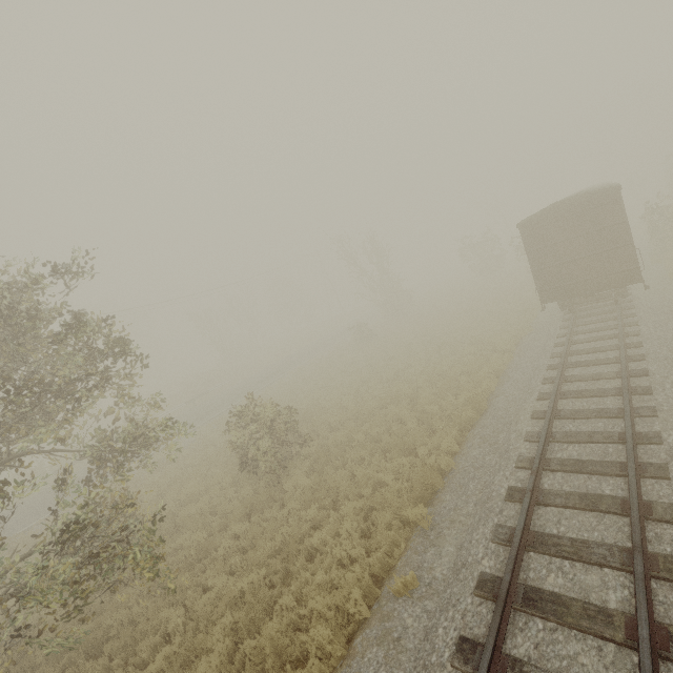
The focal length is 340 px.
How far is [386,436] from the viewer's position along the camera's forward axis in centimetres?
1136

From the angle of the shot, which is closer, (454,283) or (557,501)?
(557,501)

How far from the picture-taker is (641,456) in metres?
6.50

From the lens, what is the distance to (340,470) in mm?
10516

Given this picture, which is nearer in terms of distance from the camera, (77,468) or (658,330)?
(658,330)

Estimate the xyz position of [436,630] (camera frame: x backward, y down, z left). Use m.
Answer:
(-5.00, 4.37, -1.49)

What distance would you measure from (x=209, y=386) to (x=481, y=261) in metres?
30.9

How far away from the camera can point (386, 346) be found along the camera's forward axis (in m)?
25.0

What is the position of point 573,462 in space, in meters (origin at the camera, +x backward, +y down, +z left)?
(-6.95, 2.60, -4.90)

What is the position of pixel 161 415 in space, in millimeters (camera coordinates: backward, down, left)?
(-29219, 6894, 15203)

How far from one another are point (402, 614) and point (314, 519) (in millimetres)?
3945

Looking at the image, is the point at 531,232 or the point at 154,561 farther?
the point at 531,232

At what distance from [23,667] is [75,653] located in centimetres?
146

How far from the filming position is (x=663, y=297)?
45.5 ft

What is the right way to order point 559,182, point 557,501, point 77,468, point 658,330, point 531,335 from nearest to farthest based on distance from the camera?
point 557,501, point 658,330, point 531,335, point 77,468, point 559,182

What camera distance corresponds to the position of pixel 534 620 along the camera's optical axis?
4598 mm

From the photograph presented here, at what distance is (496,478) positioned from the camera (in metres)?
7.46

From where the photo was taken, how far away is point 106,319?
26.8 ft

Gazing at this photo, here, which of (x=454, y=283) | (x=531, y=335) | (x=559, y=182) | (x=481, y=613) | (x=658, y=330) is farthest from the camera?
(x=559, y=182)

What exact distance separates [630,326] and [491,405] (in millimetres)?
6214

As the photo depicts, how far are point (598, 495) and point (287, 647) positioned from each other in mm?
6276
